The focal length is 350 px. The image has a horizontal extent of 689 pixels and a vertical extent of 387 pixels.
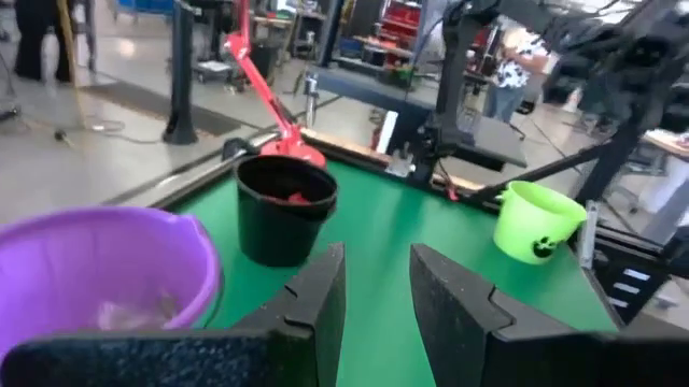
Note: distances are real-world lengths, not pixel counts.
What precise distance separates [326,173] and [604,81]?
0.388 meters

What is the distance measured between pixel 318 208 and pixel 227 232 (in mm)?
172

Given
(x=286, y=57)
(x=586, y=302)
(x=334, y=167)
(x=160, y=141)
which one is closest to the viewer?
(x=586, y=302)

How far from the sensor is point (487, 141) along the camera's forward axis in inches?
48.19

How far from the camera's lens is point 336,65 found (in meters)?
1.301

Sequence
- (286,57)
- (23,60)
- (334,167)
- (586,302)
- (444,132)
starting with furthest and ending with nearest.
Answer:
(286,57)
(23,60)
(334,167)
(444,132)
(586,302)

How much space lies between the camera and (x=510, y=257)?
0.659m

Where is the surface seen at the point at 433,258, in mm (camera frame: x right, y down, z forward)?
(23, 16, 92)

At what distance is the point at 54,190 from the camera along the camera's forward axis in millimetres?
1882

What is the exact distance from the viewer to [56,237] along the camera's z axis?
285 millimetres

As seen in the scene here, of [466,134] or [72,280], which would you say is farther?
[466,134]

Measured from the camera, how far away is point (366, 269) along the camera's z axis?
53.1cm

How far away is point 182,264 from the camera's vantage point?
0.317 metres

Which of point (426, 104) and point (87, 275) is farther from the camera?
point (426, 104)

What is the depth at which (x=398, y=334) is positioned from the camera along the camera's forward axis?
433 millimetres

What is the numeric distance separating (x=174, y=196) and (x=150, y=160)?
215.9 cm

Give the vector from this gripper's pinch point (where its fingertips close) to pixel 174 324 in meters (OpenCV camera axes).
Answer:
(-0.120, 0.062, 0.112)

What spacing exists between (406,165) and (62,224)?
74.9 cm

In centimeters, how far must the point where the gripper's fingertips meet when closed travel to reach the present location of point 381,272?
43.5

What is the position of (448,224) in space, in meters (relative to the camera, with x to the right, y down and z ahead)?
(0.208, 0.056, 0.720)

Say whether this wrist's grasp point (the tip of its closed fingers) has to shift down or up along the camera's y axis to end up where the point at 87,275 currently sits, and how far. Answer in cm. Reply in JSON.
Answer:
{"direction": "down", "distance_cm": 5.2}

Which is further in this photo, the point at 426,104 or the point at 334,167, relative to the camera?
the point at 426,104

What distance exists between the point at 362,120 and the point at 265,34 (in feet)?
6.926

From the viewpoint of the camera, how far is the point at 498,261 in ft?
2.094

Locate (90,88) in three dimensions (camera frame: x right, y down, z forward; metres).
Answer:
(-2.435, -1.030, 3.275)

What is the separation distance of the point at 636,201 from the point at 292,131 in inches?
152.95

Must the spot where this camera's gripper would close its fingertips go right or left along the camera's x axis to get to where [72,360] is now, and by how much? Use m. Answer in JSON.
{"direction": "left", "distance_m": 0.038}
